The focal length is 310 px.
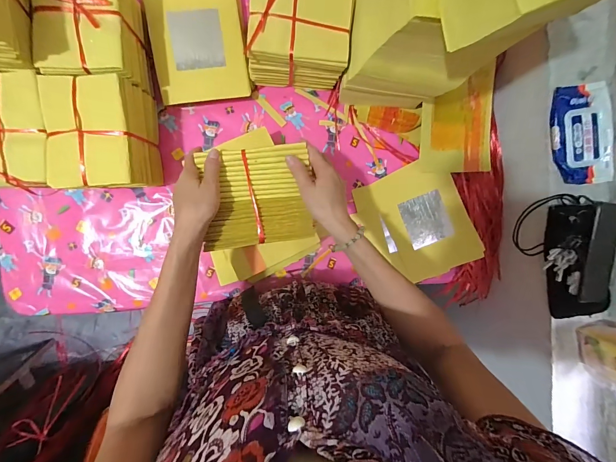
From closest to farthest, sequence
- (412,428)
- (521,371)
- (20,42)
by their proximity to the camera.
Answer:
(412,428)
(20,42)
(521,371)

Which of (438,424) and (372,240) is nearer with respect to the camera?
(438,424)

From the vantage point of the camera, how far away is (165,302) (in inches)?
14.46

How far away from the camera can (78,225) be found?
1.930ft

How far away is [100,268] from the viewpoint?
59.8cm

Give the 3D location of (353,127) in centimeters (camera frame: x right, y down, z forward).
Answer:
(9.4, -21.5, 63.7)

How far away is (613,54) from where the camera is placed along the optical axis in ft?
1.750

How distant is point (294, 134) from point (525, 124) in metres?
0.449

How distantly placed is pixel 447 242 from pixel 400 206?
0.125 metres

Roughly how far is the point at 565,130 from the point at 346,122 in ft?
1.245

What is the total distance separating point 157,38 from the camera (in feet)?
1.786

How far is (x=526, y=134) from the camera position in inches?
23.47

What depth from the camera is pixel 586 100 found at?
0.529 m

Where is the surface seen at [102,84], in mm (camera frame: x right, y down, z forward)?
(-308, -221, 457)

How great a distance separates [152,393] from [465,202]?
63.6cm

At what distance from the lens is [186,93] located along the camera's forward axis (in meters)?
0.566

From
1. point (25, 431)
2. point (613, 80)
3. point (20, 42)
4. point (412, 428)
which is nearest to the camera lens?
point (412, 428)

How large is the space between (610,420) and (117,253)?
37.42 inches

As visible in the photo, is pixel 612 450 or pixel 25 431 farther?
pixel 25 431

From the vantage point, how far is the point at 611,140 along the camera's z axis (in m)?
0.539

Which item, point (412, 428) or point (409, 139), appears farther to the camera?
point (409, 139)

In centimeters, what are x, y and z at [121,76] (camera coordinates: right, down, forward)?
(-28.1, -23.3, 45.9)

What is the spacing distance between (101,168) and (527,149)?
0.750 meters
